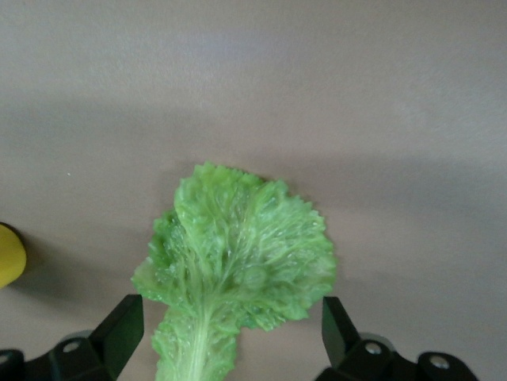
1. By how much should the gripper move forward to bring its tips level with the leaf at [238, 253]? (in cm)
Approximately 2.5 cm
